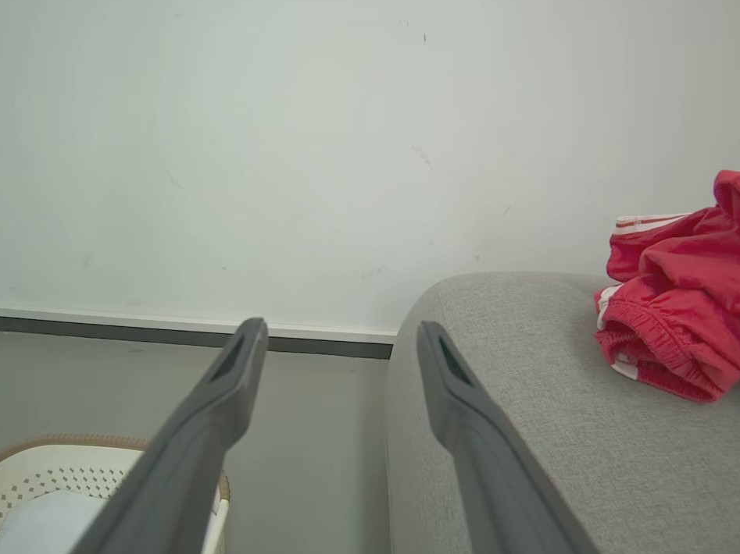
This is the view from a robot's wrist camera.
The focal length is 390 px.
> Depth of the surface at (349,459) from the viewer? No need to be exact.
61 cm
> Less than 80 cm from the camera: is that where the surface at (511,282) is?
Yes
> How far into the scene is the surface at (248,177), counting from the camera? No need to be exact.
66 cm
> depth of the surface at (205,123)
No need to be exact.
62 cm
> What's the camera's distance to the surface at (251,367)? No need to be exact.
9 cm
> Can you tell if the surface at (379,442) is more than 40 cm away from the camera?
Yes
